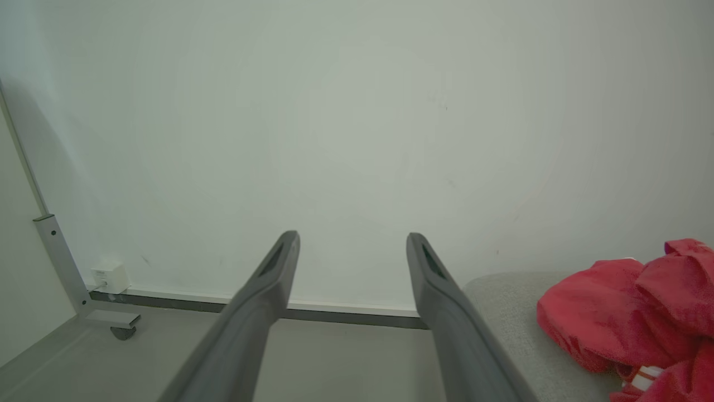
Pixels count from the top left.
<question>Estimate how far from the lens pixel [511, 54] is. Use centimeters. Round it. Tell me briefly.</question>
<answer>I'd estimate 52 cm.</answer>
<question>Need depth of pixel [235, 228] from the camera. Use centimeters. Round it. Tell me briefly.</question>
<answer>It's about 76 cm away.</answer>
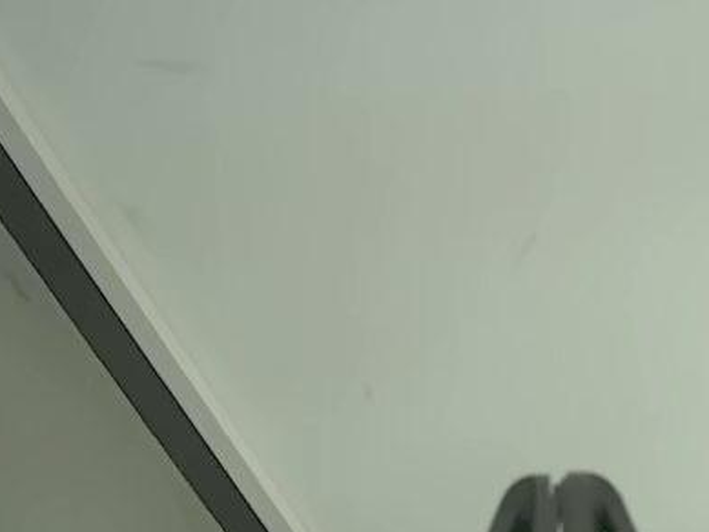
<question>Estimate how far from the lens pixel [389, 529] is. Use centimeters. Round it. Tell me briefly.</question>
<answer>I'd estimate 79 cm.</answer>
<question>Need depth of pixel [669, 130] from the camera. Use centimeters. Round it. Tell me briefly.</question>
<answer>It's about 60 cm away.</answer>
